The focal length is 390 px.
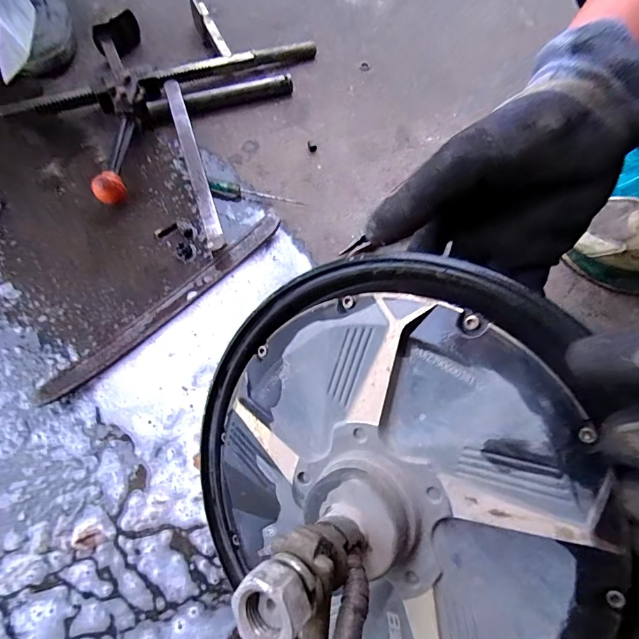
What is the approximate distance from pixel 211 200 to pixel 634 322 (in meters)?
0.469

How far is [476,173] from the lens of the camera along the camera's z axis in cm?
19.9

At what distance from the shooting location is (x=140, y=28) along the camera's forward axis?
0.556 meters

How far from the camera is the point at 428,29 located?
603 mm

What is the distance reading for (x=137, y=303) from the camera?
0.400 metres

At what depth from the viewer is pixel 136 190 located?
1.506 feet

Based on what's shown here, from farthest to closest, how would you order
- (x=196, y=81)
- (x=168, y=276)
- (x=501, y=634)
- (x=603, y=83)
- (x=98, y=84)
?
(x=196, y=81) > (x=98, y=84) > (x=168, y=276) > (x=603, y=83) > (x=501, y=634)

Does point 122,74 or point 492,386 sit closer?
point 492,386

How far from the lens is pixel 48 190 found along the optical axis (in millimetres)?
449

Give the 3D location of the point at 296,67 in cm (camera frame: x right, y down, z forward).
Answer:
(-3.2, -35.0, 55.2)

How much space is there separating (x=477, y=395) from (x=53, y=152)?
20.86 inches

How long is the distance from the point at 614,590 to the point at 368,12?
0.750 meters

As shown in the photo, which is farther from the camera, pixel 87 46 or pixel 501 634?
pixel 87 46

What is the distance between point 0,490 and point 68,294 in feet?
0.589

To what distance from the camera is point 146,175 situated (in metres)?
0.466

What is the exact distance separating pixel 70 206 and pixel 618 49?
0.491 meters

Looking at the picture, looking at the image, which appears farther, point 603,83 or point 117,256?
point 117,256

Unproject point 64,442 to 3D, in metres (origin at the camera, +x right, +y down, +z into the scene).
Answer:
(-0.218, 0.105, 0.342)

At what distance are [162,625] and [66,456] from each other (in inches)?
6.05

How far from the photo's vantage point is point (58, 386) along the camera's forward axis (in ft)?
1.138

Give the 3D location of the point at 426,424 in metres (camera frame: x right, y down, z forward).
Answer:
(0.052, 0.051, 0.191)

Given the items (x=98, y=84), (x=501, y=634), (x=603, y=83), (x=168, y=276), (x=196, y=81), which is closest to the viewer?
(x=501, y=634)

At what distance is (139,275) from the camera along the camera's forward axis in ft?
1.350
